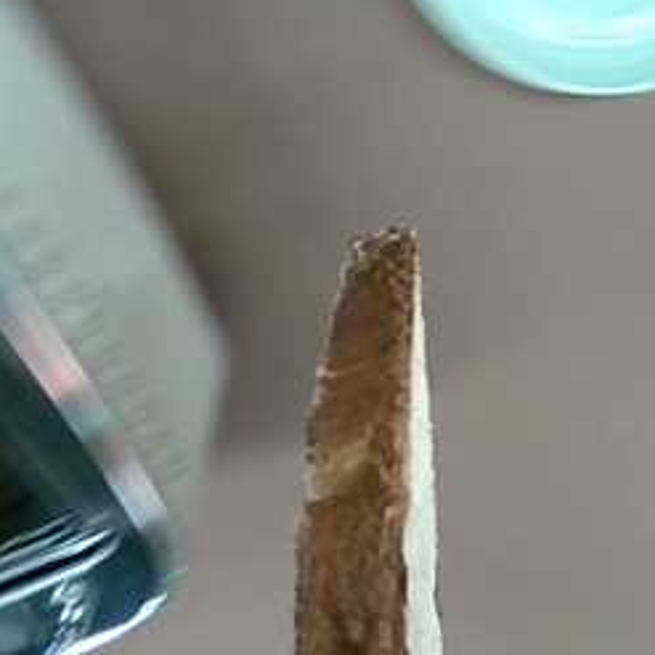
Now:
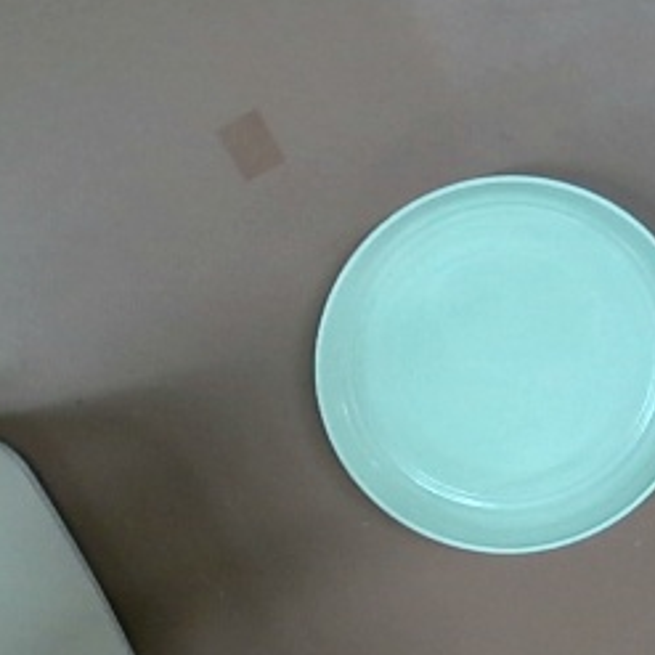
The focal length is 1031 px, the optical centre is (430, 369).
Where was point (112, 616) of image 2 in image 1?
[138, 199]
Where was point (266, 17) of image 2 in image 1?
out of view
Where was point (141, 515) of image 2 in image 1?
[160, 76]
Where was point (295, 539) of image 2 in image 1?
[349, 97]
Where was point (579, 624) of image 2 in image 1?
out of view
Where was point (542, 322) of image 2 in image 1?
out of view
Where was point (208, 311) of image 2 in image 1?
out of view
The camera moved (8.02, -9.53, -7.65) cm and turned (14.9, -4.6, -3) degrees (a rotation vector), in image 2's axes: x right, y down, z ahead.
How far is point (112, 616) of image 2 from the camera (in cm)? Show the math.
In image 1: (138, 199)
Lens distortion: small
Without the rotation = (138, 199) rotated by (-14.9, 4.6, 3) degrees = (231, 457)
Shift in y = 457 - 616 = -159 px
Pixels from centre = 457 - 369 = 88 px
Depth = (focal length * move down - pixels from centre * move ahead) / shift = (1031 * (-9.53) - 88 * (-7.65)) / (-159) = (-9825.43 - (-673.2)) / (-159) = -9152.23 / (-159) = 57.6 cm
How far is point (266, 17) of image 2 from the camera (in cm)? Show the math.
In image 1: out of view, so can't triangulate
Depth by eye: about 51.1 cm
